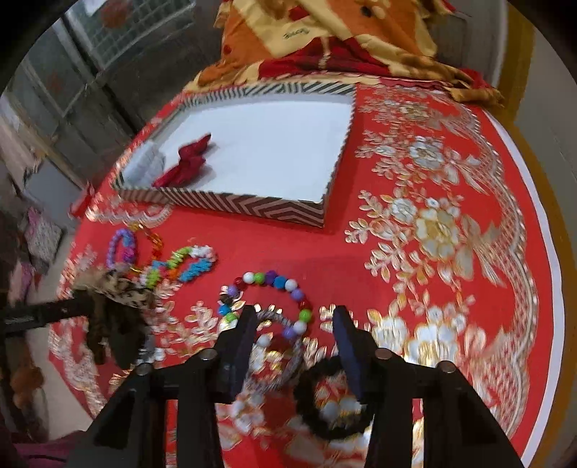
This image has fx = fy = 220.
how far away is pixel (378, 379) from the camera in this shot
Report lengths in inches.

Roughly 2.6 in from the viewpoint.

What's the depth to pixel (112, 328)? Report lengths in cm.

That's 15.8 cm.

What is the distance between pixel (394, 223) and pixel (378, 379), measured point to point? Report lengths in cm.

Close to 14.8 cm.

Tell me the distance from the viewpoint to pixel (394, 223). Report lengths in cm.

Maybe 18.0 cm.

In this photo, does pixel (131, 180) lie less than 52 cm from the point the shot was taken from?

yes

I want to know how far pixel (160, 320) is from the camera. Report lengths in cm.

Roughly 18.4 cm from the viewpoint.

